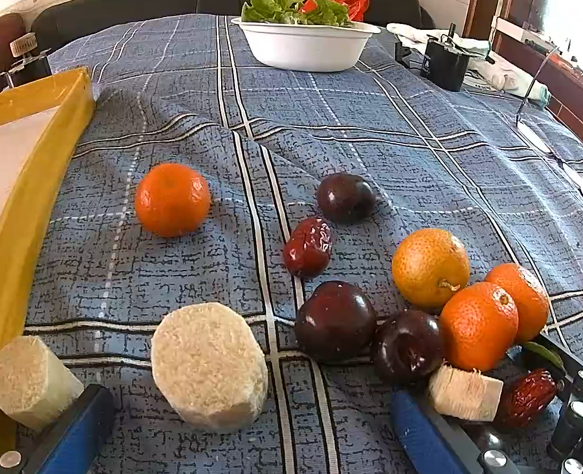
how far is the surface at (x=344, y=256) from the blue checked cloth @ (x=362, y=146) in real life
Looks like 3.9 inches.

What's nearer the camera in this picture, the blue checked cloth @ (x=362, y=146) or the surface at (x=79, y=468)?
I'd say the surface at (x=79, y=468).

The surface at (x=156, y=445) is less than 6 inches from camera, true? Write 1 for yes and 0 for no.
1

Tell which is farther away: the surface at (x=51, y=456) or the surface at (x=393, y=295).
It would be the surface at (x=393, y=295).

What distance separates the surface at (x=211, y=124) from the camera?
I'd say 8.0 inches.

Depth to the surface at (x=282, y=230), please.
Depth: 6.2 inches.

Depth reading at the surface at (x=344, y=256)?
I'd say 6.0 inches.

